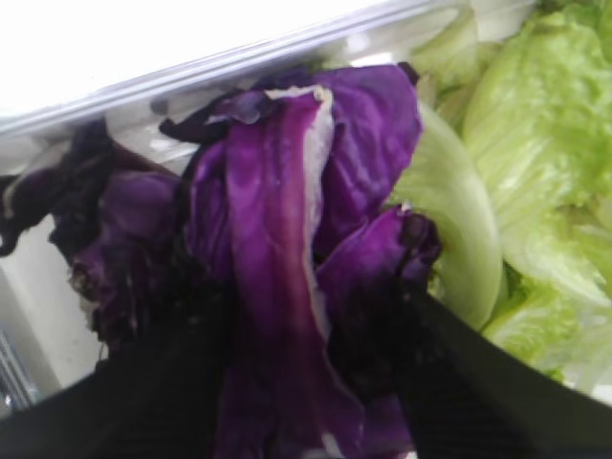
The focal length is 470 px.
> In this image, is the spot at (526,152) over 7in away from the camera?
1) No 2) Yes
1
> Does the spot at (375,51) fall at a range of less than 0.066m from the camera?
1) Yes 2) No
2
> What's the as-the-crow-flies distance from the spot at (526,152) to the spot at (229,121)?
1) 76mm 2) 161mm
1
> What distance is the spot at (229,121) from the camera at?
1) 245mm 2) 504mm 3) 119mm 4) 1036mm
3
